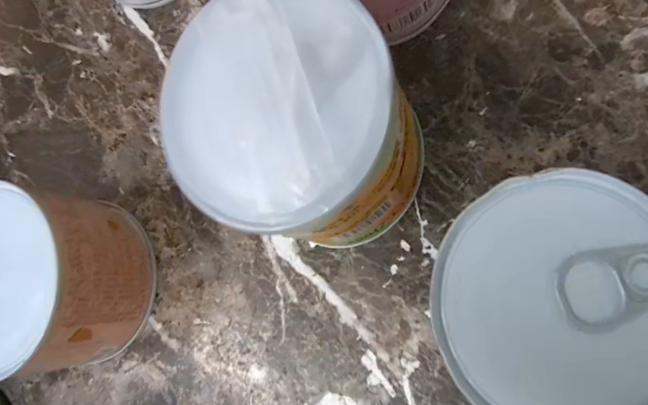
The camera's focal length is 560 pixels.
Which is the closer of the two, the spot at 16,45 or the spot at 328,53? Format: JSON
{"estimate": "spot at 328,53"}

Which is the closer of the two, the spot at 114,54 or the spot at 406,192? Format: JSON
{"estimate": "spot at 406,192"}

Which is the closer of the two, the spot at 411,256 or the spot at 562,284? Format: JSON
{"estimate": "spot at 562,284"}

